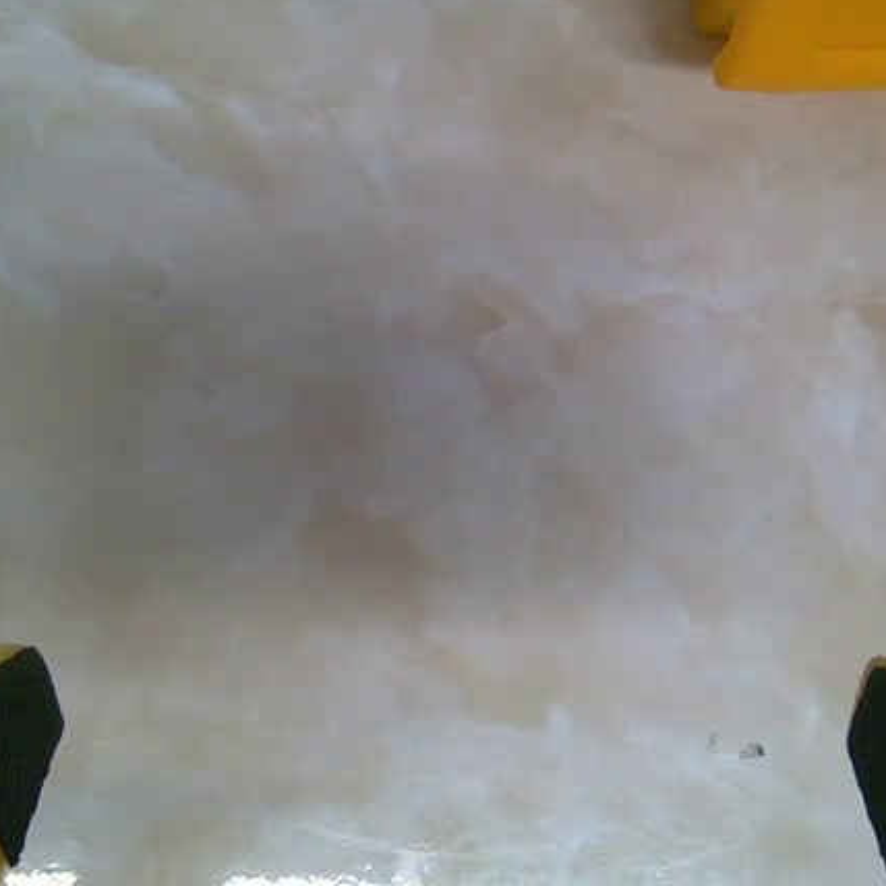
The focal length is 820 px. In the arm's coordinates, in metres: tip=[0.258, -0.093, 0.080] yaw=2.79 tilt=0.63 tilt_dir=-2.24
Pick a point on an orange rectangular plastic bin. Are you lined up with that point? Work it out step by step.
Orange rectangular plastic bin: pixel (822, 7)
Going straight down, the gripper lands at: (371, 615)
Gap right in the image ≈ 0.076 m
Gap up in the image ≈ 0.114 m
Image right, in the arm's axes = (cos(yaw), sin(yaw)) = (cos(2.79), sin(2.79)) = (-0.939, 0.344)
Image up, in the arm's axes = (-sin(yaw), cos(yaw)) = (-0.344, -0.939)
Move = gap right × image right + gap up × image up = 0.076 × (-0.939, 0.344) + 0.114 × (-0.344, -0.939) = (-0.111, -0.081) m
New position = tip + move = (0.258, -0.093) + (-0.111, -0.081) = (0.147, -0.174) m
Distance to move = √((-0.111)² + (-0.081)²) = 0.137 m
Lined up (within 0.02 m)? 0.137 ≥ 0.02, so no
